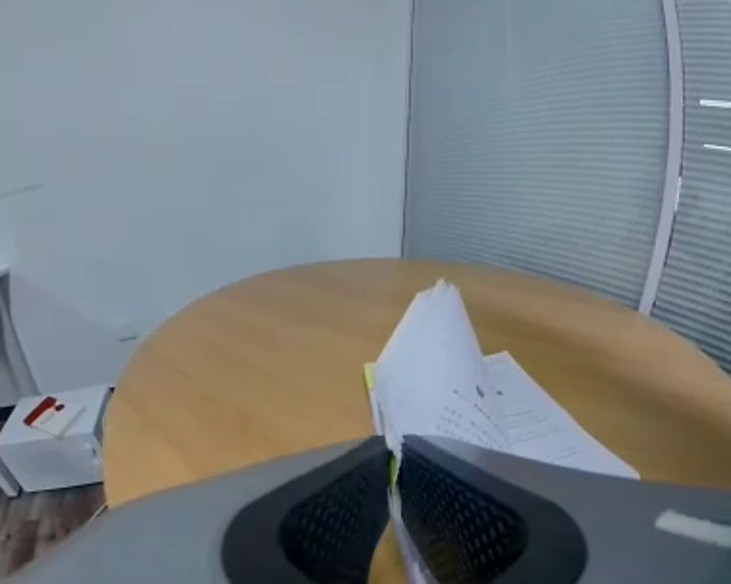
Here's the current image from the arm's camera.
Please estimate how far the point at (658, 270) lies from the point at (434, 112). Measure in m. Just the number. 1.078
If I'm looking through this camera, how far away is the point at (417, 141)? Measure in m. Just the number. 1.294
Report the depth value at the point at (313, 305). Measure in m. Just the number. 0.544
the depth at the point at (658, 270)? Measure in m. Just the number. 0.538
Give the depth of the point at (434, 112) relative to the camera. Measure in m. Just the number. 1.166
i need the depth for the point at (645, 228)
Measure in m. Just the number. 0.567
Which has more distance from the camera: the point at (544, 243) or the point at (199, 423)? point at (544, 243)
